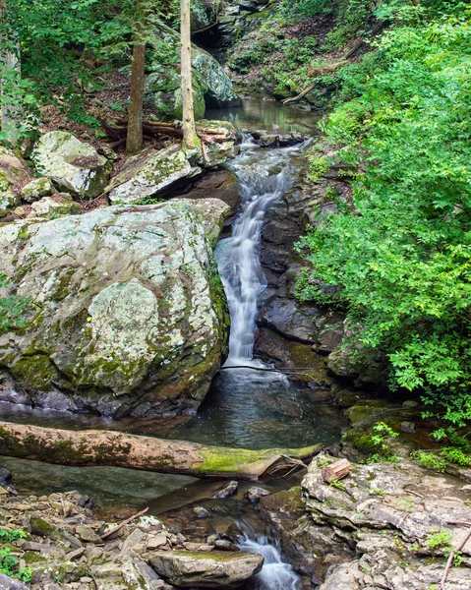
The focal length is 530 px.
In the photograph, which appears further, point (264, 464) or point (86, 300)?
point (86, 300)

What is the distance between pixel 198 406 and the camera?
965 centimetres

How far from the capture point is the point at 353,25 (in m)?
24.8

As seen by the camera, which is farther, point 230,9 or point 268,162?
point 230,9

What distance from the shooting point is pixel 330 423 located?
30.7 feet

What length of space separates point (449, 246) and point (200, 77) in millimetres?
17509

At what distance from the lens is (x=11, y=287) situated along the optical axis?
33.8ft

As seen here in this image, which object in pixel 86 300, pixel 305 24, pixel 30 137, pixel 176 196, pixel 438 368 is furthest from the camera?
pixel 305 24

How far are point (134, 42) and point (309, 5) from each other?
17.2 metres

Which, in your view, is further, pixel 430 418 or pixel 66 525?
pixel 430 418

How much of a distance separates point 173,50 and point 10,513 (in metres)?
16.6

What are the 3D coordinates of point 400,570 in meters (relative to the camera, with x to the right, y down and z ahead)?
(1.56, 2.60, 5.02)

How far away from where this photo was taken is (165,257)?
1039 cm

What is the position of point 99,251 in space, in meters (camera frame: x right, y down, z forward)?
(-2.68, -0.87, 10.52)

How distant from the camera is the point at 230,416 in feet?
31.7

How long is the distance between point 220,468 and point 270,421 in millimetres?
2338

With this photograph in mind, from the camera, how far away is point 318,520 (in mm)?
6160

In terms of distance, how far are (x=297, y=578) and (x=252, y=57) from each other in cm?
2856

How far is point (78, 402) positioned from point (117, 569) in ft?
15.0

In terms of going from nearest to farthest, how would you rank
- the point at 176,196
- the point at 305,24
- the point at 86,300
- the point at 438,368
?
the point at 438,368 → the point at 86,300 → the point at 176,196 → the point at 305,24

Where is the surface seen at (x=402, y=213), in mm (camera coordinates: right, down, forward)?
(2300, -1116, 7324)

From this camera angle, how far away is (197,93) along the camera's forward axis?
723 inches

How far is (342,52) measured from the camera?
24.9 meters
